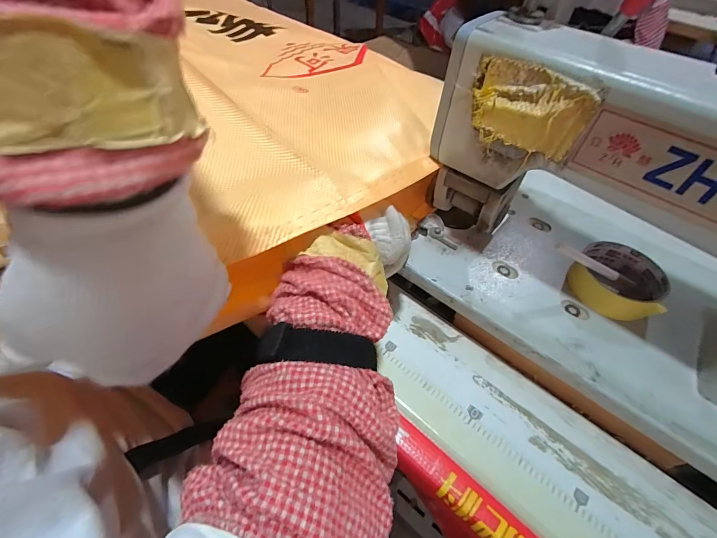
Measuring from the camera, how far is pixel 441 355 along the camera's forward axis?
0.367 meters

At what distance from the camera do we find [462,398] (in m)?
0.340

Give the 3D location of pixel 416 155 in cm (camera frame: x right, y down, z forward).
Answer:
(5.9, -11.4, 35.0)

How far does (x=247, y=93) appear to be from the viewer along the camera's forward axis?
0.339 meters

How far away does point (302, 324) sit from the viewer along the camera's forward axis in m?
0.204

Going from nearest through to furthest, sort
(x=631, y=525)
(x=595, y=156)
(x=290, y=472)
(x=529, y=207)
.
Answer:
(x=290, y=472)
(x=595, y=156)
(x=631, y=525)
(x=529, y=207)

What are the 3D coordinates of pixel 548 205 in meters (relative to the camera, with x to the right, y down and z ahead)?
(0.253, -0.084, 0.463)

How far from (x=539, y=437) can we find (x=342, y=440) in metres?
0.248

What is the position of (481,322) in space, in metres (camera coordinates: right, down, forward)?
(0.121, 0.053, 0.345)

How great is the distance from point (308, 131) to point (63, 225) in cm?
24.1

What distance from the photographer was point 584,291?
34.9cm

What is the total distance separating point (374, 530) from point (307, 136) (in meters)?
0.283

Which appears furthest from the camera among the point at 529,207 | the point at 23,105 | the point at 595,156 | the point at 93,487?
the point at 529,207

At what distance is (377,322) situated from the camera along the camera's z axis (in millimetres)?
222

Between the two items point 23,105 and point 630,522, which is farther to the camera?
point 630,522

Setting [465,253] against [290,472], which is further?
[465,253]

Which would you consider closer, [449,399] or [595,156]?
[595,156]

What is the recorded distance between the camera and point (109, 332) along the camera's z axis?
140 millimetres

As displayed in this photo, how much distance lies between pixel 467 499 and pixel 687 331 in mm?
280

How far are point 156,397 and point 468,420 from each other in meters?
0.355

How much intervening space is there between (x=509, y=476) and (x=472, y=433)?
4.2 centimetres

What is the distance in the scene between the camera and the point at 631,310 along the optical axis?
332 millimetres

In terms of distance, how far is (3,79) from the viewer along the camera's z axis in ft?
0.277
